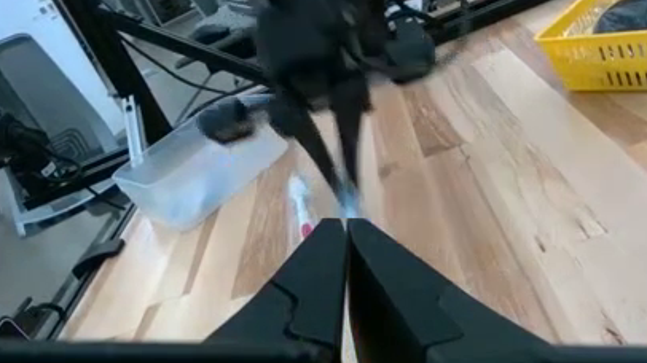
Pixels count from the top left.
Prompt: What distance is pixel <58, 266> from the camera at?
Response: Around 255.3 cm.

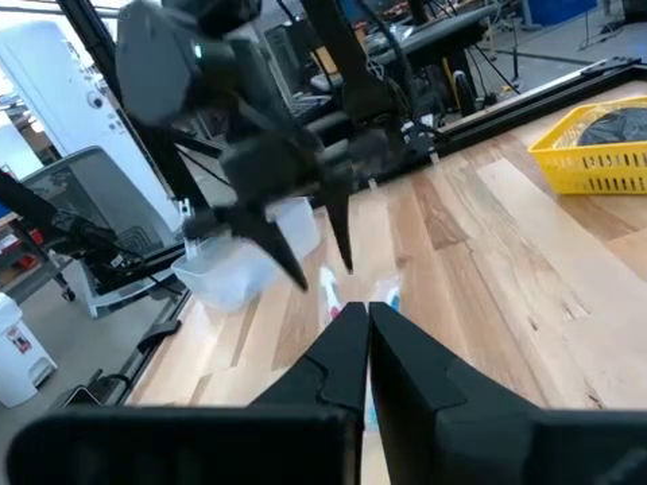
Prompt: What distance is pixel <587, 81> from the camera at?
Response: Around 68.6 cm.

